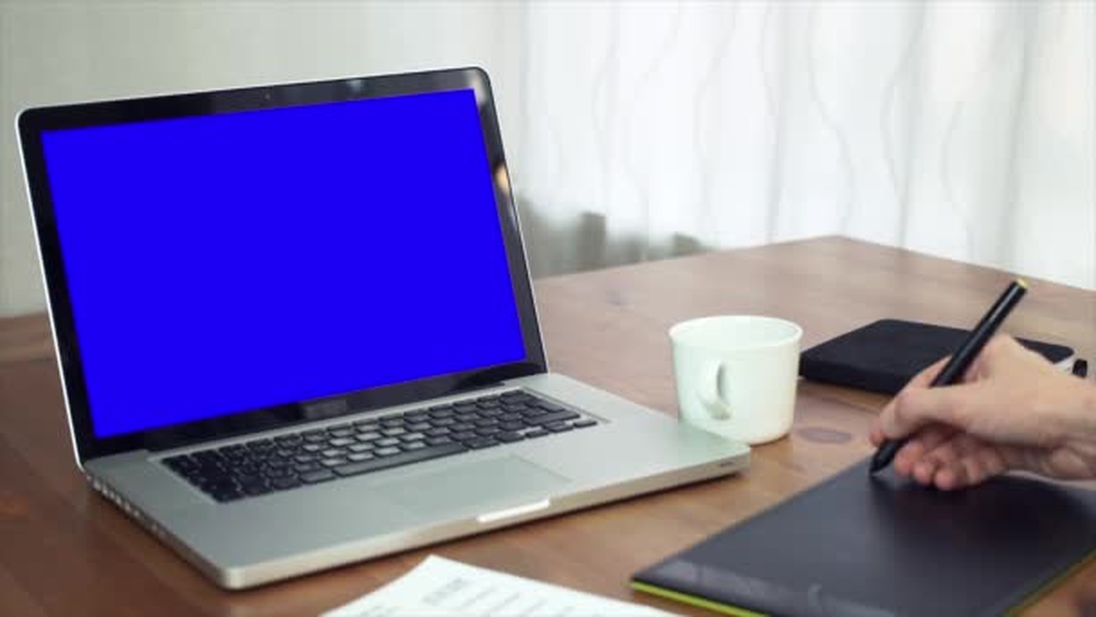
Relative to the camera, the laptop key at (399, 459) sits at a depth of 1.24 m.
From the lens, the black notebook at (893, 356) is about 1.43 m away.
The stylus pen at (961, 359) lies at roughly 1.25 m from the camera.
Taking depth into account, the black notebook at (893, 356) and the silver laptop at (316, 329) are 0.38 m apart.
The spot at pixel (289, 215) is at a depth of 1.34 m.
